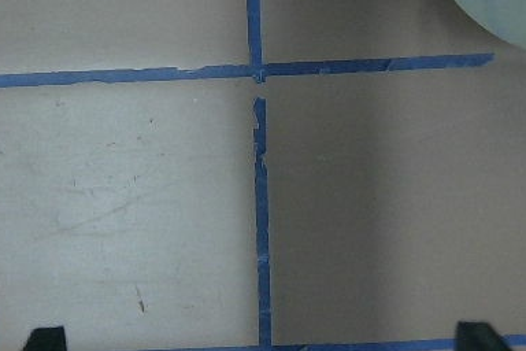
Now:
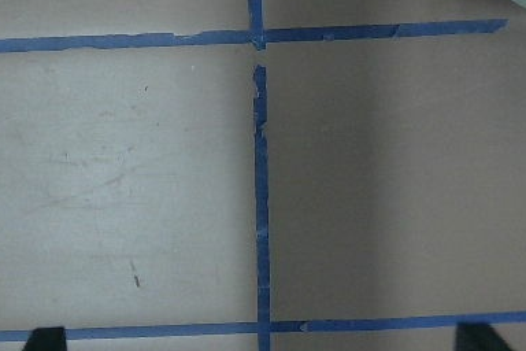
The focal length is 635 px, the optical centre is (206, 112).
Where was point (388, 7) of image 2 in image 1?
[380, 42]
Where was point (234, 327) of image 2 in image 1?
[236, 350]
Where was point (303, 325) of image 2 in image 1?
[303, 349]
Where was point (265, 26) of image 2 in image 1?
[264, 61]
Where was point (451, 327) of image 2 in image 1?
[448, 345]
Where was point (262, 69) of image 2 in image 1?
[261, 101]
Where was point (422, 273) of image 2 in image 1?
[418, 298]
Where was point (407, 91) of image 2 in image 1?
[400, 121]
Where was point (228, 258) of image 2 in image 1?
[230, 283]
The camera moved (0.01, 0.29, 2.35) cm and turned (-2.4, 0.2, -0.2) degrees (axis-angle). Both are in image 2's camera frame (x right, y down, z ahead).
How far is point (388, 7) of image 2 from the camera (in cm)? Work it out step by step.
Match in image 1: (380, 42)
Lens distortion: small
Without the rotation = (380, 42) rotated by (2.4, -0.2, 0.2) degrees = (379, 16)
Shift in x = 379 − 388 = -9 px, too small to triangulate
Depth ≈ 46.6 cm
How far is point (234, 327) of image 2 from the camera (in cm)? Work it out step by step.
Match in image 1: (236, 350)
Lens distortion: small
Without the rotation = (236, 350) rotated by (2.4, -0.2, 0.2) degrees = (233, 320)
Shift in y = 320 − 327 = -7 px, too small to triangulate
Depth ≈ 51.9 cm
